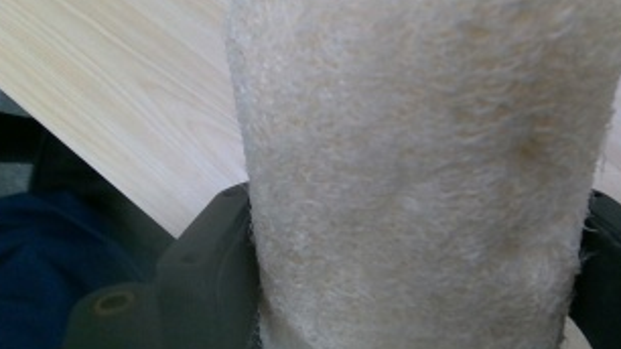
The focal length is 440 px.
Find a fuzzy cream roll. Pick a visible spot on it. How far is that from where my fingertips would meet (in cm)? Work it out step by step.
Where the fingertips would meet: at (401, 216), depth ≈ 11.2 cm
Fuzzy cream roll: at (425, 183), depth ≈ 5.8 cm
Ahead = object depth - fingertip depth = 5.8 - 11.2 = -5.4 cm
Right of the fingertips ≈ -0.1 cm
Down from the fingertips ≈ -0.8 cm
Total distance = √(ahead² + right² + down²) = √((-5.4)² + (-0.1)² + (-0.8)²) = 5.5 cm
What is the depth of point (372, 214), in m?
0.062
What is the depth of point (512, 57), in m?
0.051
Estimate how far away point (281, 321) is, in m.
0.078
